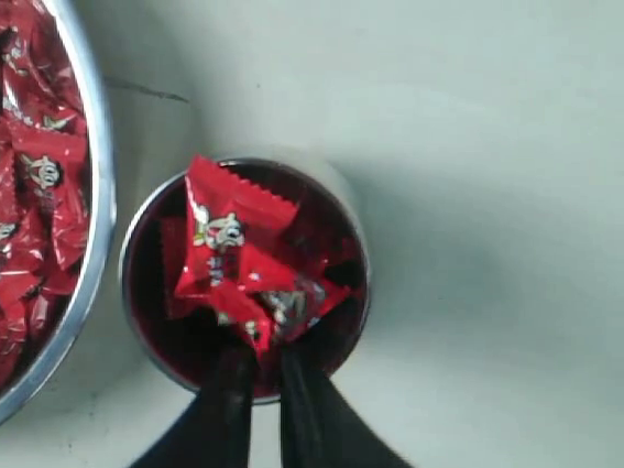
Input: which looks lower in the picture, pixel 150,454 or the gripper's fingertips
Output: pixel 150,454
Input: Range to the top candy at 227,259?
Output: about 5.0 inches
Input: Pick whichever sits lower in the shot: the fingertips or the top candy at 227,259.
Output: the fingertips
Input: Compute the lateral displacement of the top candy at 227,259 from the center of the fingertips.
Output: left: 0.4 inches
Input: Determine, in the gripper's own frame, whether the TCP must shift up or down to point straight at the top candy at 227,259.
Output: up
